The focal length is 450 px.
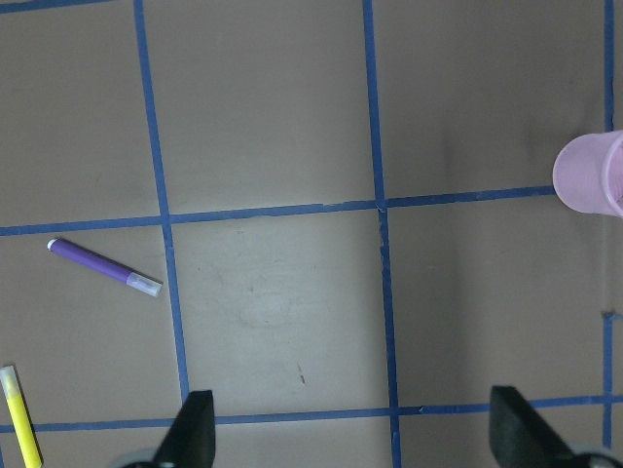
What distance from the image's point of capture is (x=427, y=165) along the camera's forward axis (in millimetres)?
484

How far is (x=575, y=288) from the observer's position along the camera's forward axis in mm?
494

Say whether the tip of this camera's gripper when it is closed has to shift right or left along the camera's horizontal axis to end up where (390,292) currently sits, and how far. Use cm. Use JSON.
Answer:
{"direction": "right", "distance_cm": 7.3}

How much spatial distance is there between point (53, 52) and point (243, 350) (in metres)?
0.389

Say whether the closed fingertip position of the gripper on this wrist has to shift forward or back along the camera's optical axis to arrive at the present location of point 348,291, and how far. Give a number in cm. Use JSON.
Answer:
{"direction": "forward", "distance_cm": 34.6}

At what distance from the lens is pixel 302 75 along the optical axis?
478mm

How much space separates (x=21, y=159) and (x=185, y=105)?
0.196m

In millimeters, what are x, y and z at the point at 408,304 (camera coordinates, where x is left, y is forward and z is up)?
(-105, 505, -77)

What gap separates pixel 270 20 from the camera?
0.472 metres

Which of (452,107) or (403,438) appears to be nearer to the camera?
(452,107)

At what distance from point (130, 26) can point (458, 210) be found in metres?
0.402

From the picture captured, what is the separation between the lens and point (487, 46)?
466 millimetres

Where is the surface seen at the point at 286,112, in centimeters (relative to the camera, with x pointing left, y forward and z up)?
(3.0, 48.4, 13.2)

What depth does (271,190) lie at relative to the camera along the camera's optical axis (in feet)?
1.626

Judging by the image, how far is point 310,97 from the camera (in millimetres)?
481

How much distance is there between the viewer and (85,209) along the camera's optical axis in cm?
50.8

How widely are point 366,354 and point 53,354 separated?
368 mm

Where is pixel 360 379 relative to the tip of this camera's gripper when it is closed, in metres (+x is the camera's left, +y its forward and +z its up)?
(-0.041, 0.359, -0.108)

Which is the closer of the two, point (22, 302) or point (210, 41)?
point (210, 41)

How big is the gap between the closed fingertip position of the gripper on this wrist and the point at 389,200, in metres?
0.352

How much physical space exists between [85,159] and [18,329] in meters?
0.218

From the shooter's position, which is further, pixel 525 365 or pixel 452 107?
pixel 525 365

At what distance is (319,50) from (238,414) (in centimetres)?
42.0

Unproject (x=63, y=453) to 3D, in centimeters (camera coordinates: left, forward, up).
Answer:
(30.6, 54.8, -26.6)

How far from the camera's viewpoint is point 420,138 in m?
0.481
